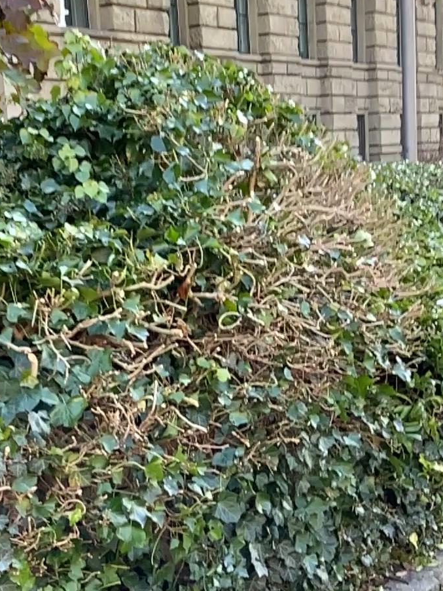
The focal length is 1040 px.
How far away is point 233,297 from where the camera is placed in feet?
10.1

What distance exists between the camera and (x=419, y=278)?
435cm

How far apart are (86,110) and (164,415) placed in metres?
1.07

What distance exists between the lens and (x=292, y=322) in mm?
3216

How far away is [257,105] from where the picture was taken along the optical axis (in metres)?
4.17

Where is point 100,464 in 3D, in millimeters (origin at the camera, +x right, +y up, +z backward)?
(-285, -399, -2445)

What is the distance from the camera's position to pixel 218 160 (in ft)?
11.1

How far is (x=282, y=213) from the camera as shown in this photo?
349 centimetres

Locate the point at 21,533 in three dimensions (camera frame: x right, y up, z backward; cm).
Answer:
(-43, -52, -225)

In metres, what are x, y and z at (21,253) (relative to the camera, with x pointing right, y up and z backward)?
(-0.48, 0.10, -2.52)

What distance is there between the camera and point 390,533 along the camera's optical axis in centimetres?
378

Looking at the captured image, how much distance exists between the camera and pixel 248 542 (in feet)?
9.93

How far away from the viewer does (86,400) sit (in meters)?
2.44
